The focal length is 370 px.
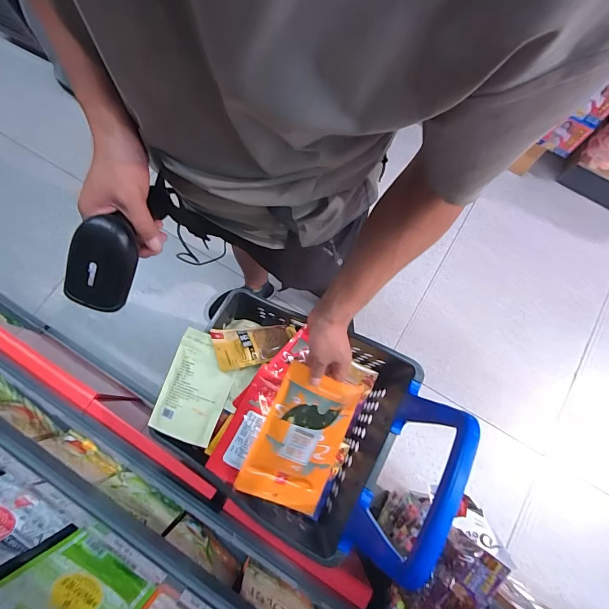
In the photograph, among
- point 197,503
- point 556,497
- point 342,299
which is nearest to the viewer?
point 342,299

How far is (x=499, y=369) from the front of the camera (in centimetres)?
130.9

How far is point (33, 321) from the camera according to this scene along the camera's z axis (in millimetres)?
1223

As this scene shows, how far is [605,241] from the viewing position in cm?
143.5

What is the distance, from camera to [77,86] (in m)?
0.359

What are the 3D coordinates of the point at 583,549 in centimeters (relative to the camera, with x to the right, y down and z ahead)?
(84.0, 73.7, 109.9)

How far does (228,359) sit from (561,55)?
714mm

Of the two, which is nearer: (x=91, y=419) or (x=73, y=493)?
(x=73, y=493)

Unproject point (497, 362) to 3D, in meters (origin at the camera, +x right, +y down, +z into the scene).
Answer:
(0.698, 0.210, 1.321)

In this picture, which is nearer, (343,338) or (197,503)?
(343,338)

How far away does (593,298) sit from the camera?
137.6 centimetres

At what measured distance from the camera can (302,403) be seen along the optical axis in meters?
0.587

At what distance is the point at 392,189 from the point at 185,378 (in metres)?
0.573

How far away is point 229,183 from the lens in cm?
38.4

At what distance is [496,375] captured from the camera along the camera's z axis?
1.301 metres

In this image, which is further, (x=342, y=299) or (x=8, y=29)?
(x=8, y=29)

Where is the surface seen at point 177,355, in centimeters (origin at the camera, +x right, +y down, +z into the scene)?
(-27.7, 11.2, 80.1)

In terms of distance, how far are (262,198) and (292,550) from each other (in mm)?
777

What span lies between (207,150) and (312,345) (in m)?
0.304

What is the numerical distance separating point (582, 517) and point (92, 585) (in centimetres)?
135.0

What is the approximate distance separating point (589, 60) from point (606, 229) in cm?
166.3

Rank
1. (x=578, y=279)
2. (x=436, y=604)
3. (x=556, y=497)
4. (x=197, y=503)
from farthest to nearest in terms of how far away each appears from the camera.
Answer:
1. (x=578, y=279)
2. (x=556, y=497)
3. (x=197, y=503)
4. (x=436, y=604)

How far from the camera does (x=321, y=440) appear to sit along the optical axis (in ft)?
1.945
